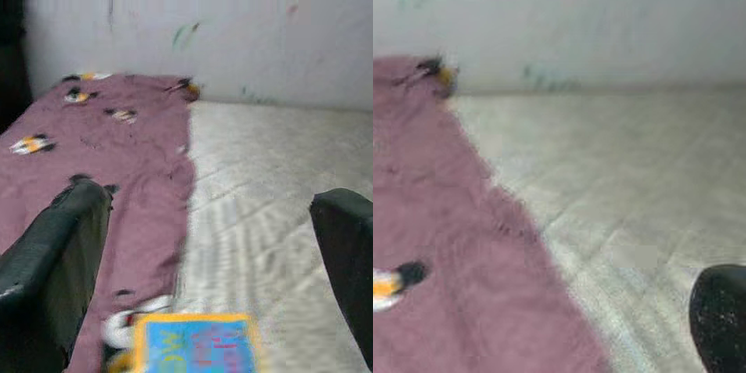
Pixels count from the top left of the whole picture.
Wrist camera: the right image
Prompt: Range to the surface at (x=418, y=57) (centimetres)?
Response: 137.4cm

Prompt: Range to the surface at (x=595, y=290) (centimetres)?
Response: 75.9cm

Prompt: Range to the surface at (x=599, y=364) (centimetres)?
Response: 59.0cm

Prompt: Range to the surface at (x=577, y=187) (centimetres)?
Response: 103.8cm

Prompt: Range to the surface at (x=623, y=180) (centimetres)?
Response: 108.0cm

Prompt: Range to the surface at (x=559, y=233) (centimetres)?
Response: 88.2cm

